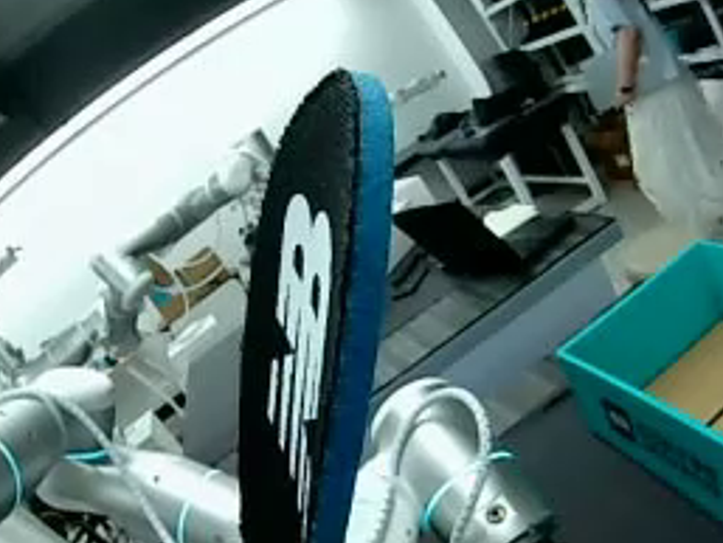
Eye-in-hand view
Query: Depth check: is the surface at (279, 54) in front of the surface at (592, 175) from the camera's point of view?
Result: no
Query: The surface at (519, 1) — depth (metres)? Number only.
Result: 4.58
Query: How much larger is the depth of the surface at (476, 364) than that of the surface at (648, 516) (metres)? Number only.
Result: 0.75
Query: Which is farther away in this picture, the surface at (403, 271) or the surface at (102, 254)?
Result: surface at (403, 271)
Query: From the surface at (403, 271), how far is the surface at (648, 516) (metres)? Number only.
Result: 1.38
